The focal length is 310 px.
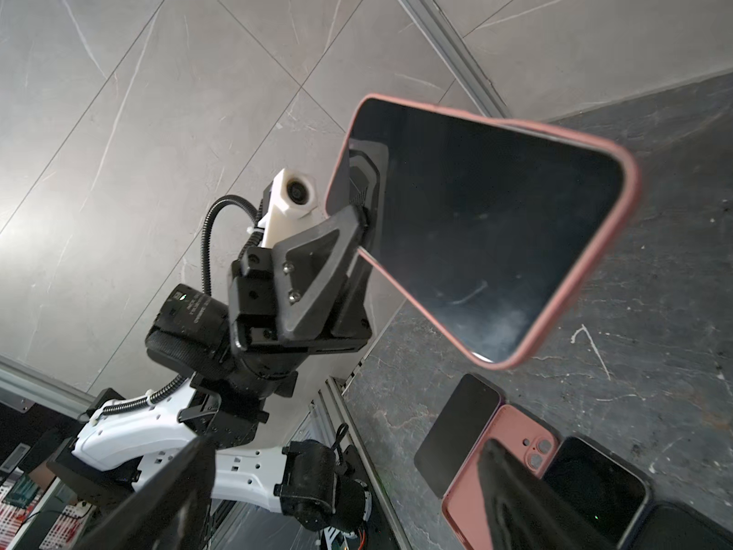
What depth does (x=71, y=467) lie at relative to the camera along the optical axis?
32.6 centimetres

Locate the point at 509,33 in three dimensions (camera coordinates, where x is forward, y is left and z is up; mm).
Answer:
(611, -271, 433)

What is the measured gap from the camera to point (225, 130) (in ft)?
1.920

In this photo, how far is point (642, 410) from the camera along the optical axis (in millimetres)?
307

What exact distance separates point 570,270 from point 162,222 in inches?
26.44

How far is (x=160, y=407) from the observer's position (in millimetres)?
307

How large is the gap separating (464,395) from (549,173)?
0.405 metres

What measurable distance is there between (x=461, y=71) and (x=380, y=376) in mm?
659

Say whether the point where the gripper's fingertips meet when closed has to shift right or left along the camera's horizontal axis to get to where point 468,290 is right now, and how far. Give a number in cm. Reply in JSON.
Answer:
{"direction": "right", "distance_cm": 4.6}

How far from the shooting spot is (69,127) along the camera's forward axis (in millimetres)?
498

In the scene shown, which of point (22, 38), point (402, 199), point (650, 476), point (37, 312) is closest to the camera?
point (402, 199)

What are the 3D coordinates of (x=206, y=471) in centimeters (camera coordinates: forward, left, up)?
(8.9, 4.8, -5.5)

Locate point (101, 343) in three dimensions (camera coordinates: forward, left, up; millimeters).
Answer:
(575, 527, -127)

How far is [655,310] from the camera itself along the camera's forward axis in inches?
13.61

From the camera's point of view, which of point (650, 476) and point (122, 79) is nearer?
point (650, 476)

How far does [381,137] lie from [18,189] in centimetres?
69.1

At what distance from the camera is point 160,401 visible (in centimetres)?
31.3

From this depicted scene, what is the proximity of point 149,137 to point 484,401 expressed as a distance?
69.3cm

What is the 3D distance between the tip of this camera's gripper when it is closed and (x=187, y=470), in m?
0.043

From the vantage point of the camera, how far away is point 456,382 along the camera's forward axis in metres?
0.481

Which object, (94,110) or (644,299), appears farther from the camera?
(94,110)

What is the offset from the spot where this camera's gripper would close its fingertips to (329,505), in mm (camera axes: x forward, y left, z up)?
(308, 43, -234)

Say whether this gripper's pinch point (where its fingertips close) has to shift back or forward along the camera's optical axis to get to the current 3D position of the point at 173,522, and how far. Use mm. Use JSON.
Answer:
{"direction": "back", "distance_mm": 18}

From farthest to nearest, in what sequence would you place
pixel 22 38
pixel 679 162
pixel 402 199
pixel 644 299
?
pixel 22 38 > pixel 679 162 > pixel 644 299 > pixel 402 199

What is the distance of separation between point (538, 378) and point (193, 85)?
71.6 centimetres

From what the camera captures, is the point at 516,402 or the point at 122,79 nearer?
the point at 516,402

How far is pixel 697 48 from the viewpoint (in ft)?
1.507
